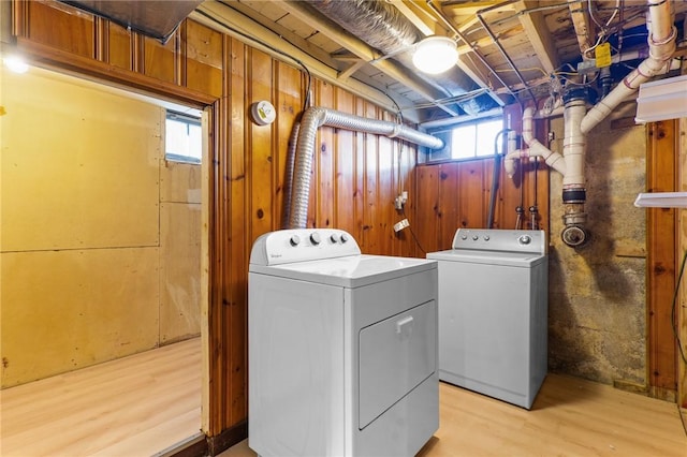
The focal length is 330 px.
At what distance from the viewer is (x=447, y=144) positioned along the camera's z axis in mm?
3482

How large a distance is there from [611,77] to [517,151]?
28.2 inches

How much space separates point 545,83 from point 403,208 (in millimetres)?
1496

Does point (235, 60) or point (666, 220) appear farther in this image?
point (666, 220)

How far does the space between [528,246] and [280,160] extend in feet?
6.39

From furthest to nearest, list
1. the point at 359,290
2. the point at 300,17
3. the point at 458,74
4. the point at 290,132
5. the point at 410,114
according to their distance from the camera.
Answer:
the point at 410,114 > the point at 458,74 > the point at 290,132 > the point at 300,17 > the point at 359,290

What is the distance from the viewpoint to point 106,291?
9.30 ft

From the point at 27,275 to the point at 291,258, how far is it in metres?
2.20

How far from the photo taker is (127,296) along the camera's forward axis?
2936 millimetres

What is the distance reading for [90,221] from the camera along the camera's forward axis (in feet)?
9.08

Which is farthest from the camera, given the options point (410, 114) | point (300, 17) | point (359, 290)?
point (410, 114)

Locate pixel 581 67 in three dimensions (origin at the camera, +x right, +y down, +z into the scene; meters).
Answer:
(1.54, -1.05, 2.17)

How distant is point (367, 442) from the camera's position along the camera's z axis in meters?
1.39

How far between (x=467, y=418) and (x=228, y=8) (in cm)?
271

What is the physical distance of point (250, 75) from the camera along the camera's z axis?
1.93 meters

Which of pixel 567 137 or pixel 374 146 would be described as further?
pixel 374 146

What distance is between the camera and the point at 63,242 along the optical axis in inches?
104

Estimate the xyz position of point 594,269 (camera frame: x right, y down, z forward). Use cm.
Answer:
(187, 31, 249)

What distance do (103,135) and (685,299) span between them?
443 cm

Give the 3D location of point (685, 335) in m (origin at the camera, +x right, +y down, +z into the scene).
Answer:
(2.16, 0.68, 2.12)

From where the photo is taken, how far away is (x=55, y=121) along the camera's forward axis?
2592 millimetres

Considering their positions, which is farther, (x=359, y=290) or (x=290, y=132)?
(x=290, y=132)

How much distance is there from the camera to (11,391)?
2.32 metres
